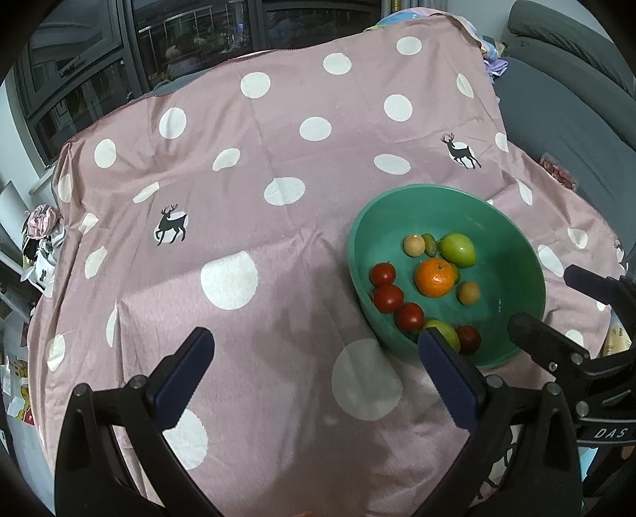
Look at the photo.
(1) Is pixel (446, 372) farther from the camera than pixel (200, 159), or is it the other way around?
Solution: pixel (200, 159)
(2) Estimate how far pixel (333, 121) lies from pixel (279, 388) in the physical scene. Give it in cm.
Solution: 50.6
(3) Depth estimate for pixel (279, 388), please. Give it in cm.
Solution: 20.6
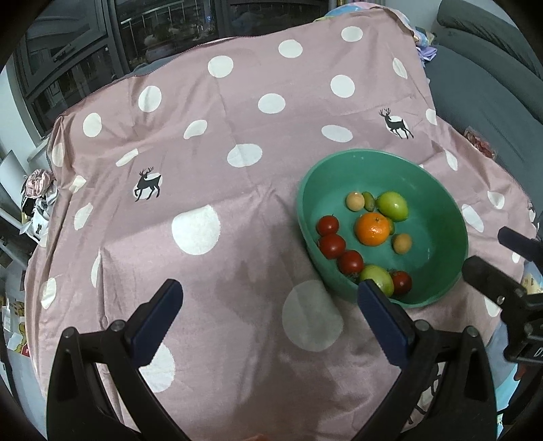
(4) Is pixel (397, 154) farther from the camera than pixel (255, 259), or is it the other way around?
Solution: pixel (397, 154)
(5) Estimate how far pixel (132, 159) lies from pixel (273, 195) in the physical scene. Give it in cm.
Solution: 39.4
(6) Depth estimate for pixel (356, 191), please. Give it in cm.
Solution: 27.8
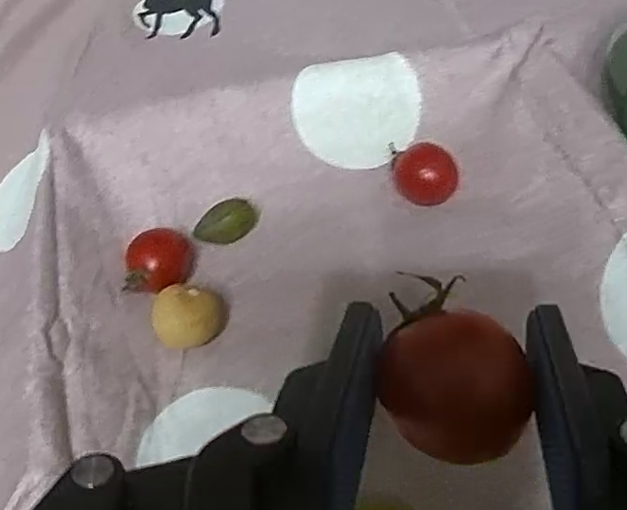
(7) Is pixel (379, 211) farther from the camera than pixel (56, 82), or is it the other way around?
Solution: pixel (56, 82)
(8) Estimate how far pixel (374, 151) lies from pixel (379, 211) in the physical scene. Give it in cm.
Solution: 3.6
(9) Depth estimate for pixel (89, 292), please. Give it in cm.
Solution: 24.3
